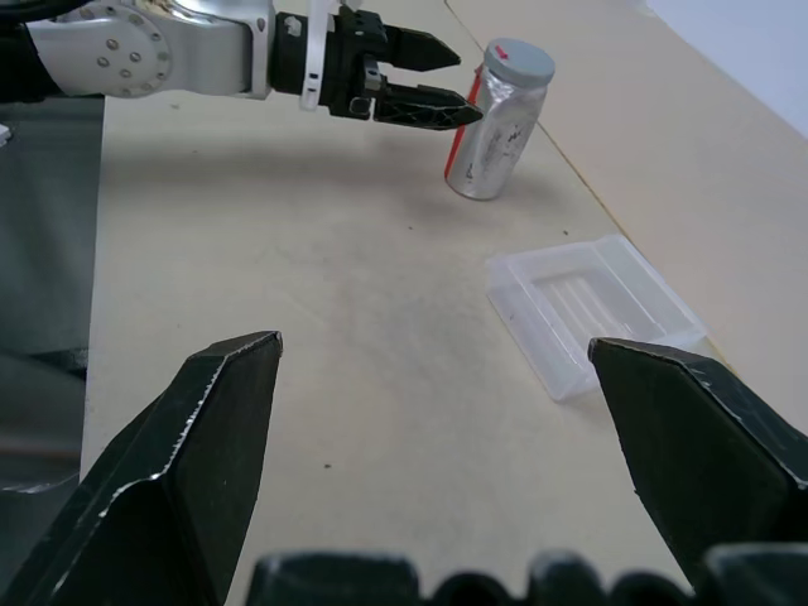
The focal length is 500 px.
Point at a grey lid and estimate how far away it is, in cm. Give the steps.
Position in the image: (518, 62)
Endpoints: (486, 50), (552, 76)
Span in the image = √((552 - 486)² + (76 - 50)²) = 71 px
True span ≈ 4.8 cm
Distance = focal length · true span / span in the image = 500 · 4.8 / 71 = 33.8 cm
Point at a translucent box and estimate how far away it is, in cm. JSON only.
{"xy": [559, 297], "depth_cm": 35.7}
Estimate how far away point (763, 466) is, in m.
0.06
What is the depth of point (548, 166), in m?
0.47
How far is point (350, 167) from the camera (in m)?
0.41
